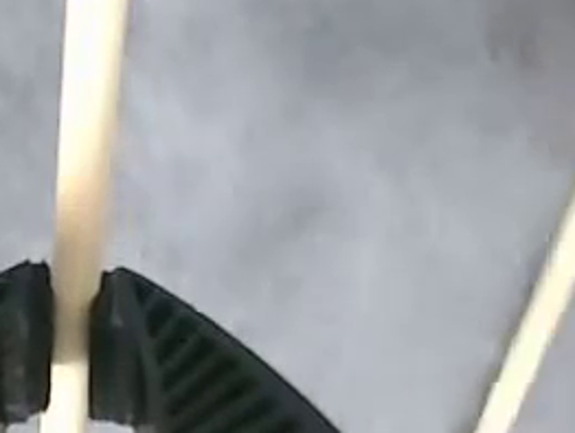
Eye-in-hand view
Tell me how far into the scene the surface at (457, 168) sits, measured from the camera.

17.9 cm

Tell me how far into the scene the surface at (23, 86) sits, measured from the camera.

16.2 cm

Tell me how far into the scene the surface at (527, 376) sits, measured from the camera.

21.2 cm

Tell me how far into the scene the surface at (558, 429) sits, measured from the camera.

22.2 cm

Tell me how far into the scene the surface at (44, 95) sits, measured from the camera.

16.4 cm

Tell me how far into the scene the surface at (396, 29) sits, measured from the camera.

16.2 cm

